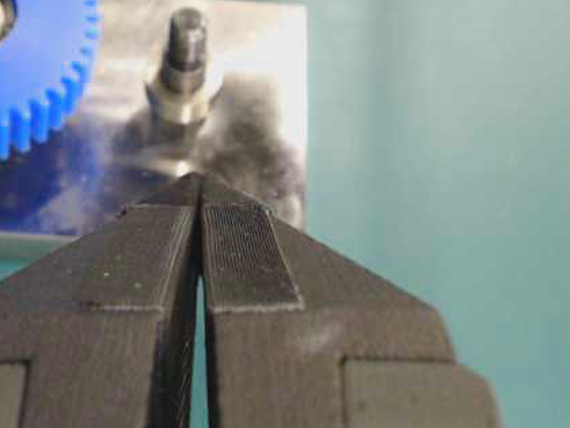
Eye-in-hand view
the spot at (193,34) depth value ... 9.5 in
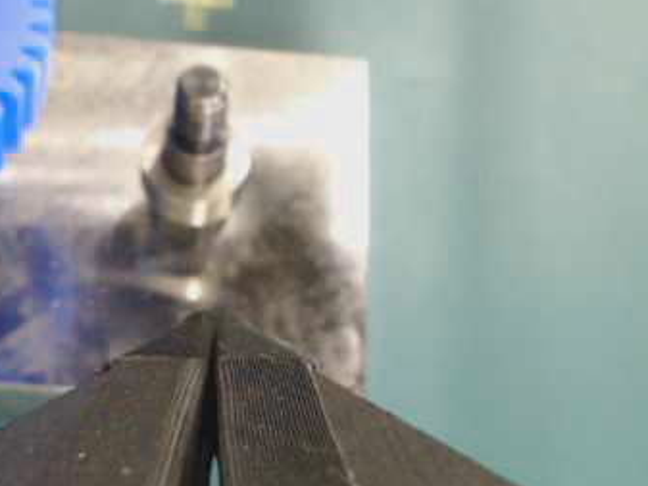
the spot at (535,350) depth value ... 12.5 in
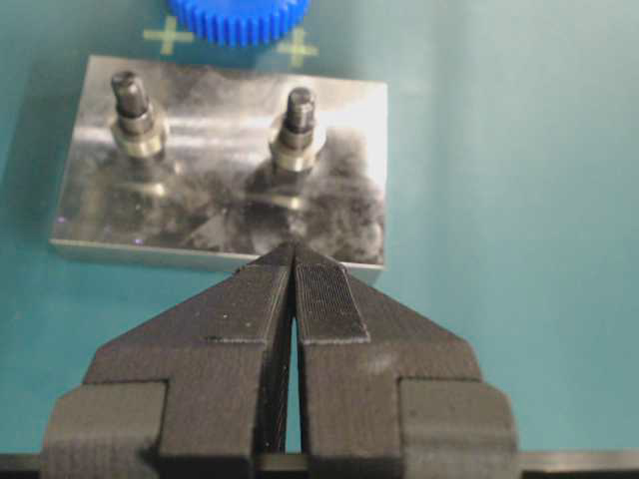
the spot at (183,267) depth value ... 11.6 in
